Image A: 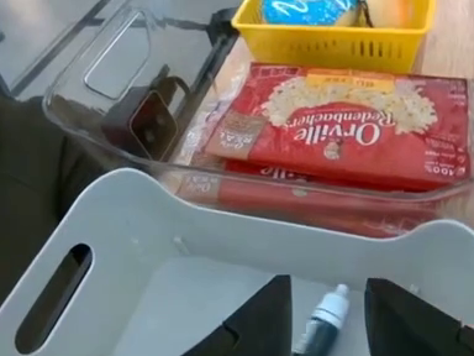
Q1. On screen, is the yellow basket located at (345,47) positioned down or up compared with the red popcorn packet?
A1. up

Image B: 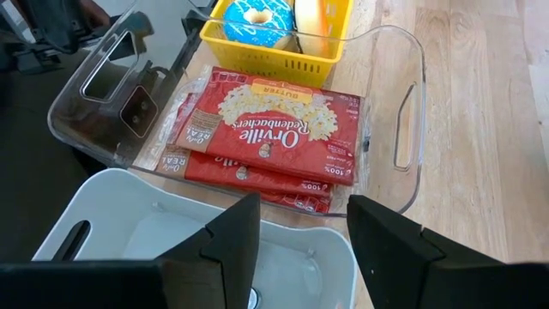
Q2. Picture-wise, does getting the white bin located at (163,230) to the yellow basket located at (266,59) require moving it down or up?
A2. up

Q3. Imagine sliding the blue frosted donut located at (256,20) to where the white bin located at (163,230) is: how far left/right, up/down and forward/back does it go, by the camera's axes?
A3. 8.2 centimetres left, 21.7 centimetres down and 4.6 centimetres back

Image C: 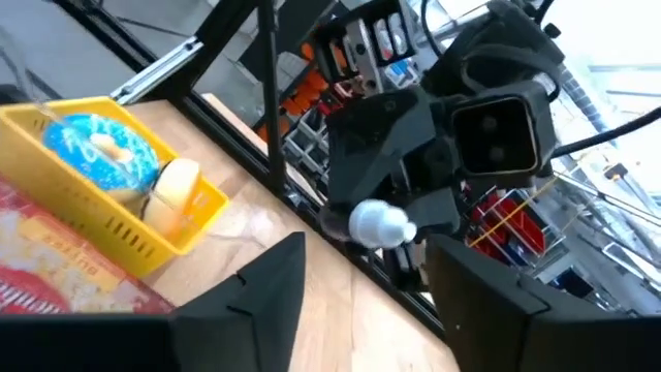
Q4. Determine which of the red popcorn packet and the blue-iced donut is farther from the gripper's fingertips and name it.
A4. the blue-iced donut

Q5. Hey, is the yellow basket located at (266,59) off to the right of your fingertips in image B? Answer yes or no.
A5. no

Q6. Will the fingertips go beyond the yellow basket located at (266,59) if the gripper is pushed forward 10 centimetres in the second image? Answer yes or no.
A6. no

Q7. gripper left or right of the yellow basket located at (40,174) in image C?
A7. right

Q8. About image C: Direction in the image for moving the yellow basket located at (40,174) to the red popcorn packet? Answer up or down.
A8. down

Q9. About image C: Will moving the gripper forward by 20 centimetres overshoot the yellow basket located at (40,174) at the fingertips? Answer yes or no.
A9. yes

